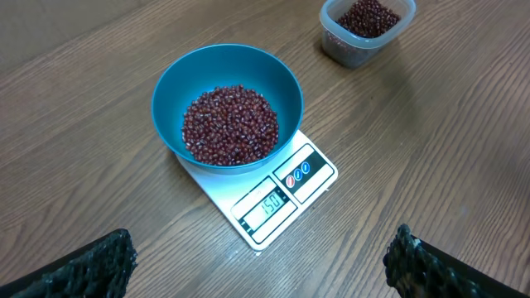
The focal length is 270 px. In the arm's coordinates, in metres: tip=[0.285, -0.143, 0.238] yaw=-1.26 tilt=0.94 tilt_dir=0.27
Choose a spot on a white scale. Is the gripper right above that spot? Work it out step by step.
White scale: at (262, 197)
Going straight down, the gripper lands at: (253, 276)
Gap right in the image ≈ 0.008 m
Gap up in the image ≈ 0.089 m
Image right, in the arm's axes = (cos(yaw), sin(yaw)) = (cos(-1.26), sin(-1.26)) = (0.306, -0.952)
Image up, in the arm's axes = (-sin(yaw), cos(yaw)) = (0.952, 0.306)
Move = gap right × image right + gap up × image up = 0.008 × (0.306, -0.952) + 0.089 × (0.952, 0.306) = (0.087, 0.020) m
New position = tip + move = (0.285, -0.143) + (0.087, 0.020) = (0.372, -0.123) m
Distance to move = √(0.087² + 0.020²) = 0.089 m
Lined up (within 0.02 m)? 0.089 ≥ 0.02, so no
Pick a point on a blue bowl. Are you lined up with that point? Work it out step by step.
Blue bowl: at (219, 65)
Going straight down, the gripper lands at: (253, 276)
Gap right in the image ≈ -0.053 m
Gap up in the image ≈ 0.247 m
Image right, in the arm's axes = (cos(yaw), sin(yaw)) = (cos(-1.26), sin(-1.26)) = (0.306, -0.952)
Image up, in the arm's axes = (-sin(yaw), cos(yaw)) = (0.952, 0.306)
Move = gap right × image right + gap up × image up = -0.053 × (0.306, -0.952) + 0.247 × (0.952, 0.306) = (0.219, 0.126) m
New position = tip + move = (0.285, -0.143) + (0.219, 0.126) = (0.504, -0.017) m
Distance to move = √(0.219² + 0.126²) = 0.253 m
Lined up (within 0.02 m)? 0.253 ≥ 0.02, so no
